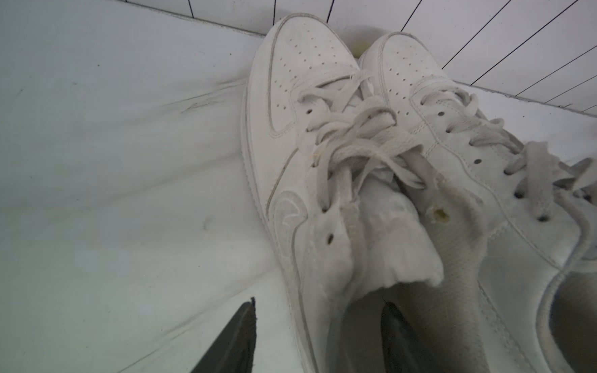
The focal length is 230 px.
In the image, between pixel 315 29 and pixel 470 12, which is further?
pixel 470 12

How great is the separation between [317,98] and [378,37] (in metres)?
0.173

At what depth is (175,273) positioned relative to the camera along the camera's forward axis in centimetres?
15.8

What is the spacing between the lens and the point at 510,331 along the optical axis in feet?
0.361

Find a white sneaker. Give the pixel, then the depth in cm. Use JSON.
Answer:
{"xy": [294, 121], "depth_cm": 13.3}

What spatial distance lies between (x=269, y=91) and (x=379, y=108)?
0.075 metres

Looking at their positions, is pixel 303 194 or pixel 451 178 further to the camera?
pixel 451 178

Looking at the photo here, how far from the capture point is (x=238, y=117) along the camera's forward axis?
0.190m

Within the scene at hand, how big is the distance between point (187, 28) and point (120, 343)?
0.734ft

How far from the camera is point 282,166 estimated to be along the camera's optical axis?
12.9 cm

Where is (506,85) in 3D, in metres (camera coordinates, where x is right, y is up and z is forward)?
(0.290, 0.132, 0.299)

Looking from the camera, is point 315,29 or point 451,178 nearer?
point 451,178

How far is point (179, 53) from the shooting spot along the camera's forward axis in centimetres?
19.3

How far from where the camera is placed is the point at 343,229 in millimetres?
77

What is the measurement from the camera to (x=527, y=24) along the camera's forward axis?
0.230 metres

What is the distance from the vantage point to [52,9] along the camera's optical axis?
180 mm

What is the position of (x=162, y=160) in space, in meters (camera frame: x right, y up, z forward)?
(-0.098, 0.018, 0.171)
